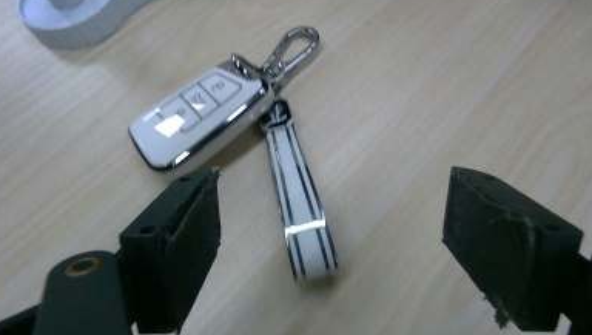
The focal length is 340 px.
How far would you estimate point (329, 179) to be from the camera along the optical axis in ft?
0.524

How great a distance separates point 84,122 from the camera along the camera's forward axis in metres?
0.181

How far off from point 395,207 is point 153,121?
12.0cm

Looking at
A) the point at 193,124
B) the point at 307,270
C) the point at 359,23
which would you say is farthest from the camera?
the point at 359,23

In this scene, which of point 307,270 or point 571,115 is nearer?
point 307,270

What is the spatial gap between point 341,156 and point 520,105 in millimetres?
99

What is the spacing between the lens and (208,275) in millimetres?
145

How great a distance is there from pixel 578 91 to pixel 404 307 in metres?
0.150

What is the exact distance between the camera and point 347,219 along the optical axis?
151mm

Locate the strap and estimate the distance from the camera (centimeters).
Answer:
[298,203], 13.6 centimeters

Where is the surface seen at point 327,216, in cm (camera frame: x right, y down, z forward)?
(1.5, 2.2, 15.3)

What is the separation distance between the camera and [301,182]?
0.143 meters

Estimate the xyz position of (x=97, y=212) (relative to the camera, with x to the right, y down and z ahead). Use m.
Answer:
(-0.093, 0.021, 0.160)

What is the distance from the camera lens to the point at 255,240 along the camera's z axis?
150 millimetres

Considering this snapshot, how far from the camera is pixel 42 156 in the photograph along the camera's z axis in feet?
0.572

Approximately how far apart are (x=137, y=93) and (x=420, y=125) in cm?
15.4

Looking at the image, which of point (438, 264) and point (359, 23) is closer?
point (438, 264)

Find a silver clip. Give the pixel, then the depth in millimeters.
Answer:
(292, 48), 196 millimeters

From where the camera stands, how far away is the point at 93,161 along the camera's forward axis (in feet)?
0.562
